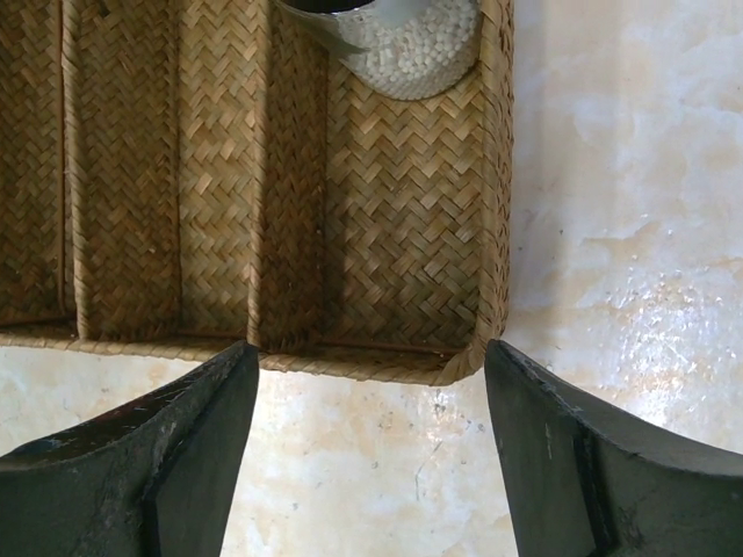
**Question:** sideways offset the woven tray @ (204, 200) vs gripper
No need to be exact.
**Answer:** left: 88 mm

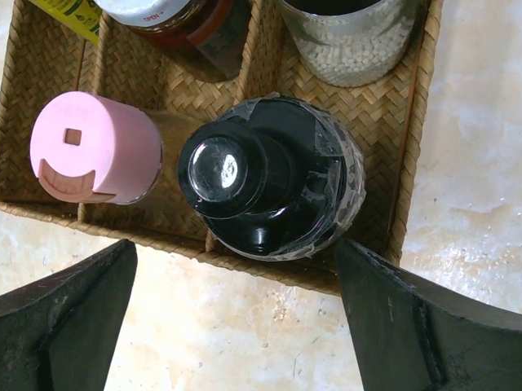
**Question:** sideways offset the black-topped jar @ (272, 174) vs gripper
No need to be exact.
**Answer:** right: 11 mm

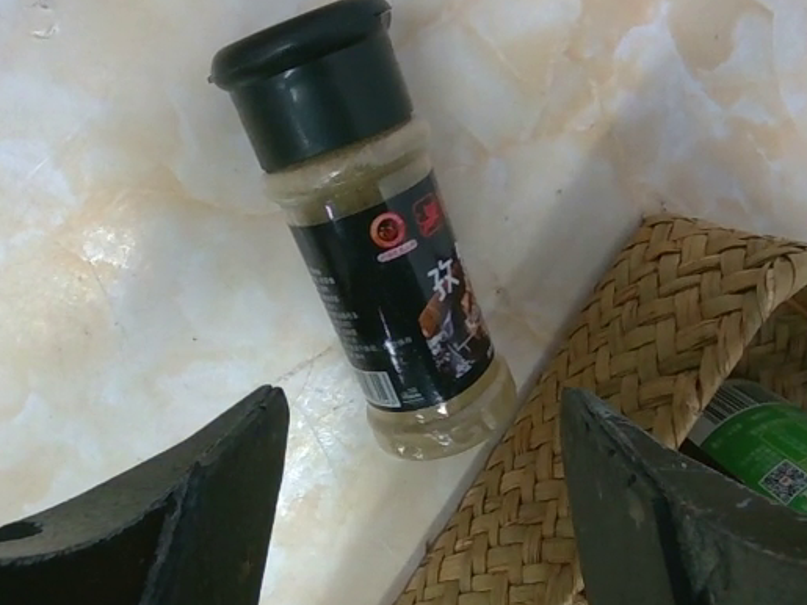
**Question:** sideways offset the black-capped spice bottle @ (309, 76) vs gripper
No need to be exact.
**Answer:** left: 21 mm

